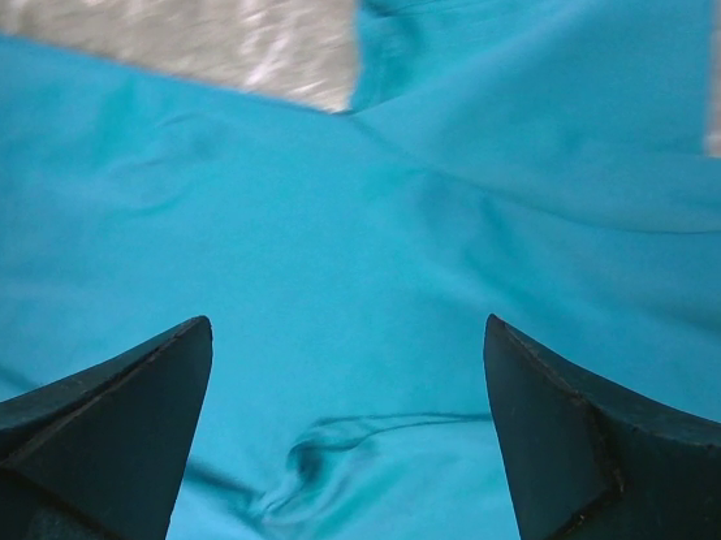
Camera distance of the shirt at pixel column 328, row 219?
Around 10.2 in.
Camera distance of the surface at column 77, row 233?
Around 12.0 in.
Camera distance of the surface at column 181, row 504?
Around 12.0 in.
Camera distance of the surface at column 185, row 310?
Around 11.5 in.
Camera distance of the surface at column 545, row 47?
Around 8.5 in.
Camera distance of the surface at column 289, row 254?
Around 10.5 in.
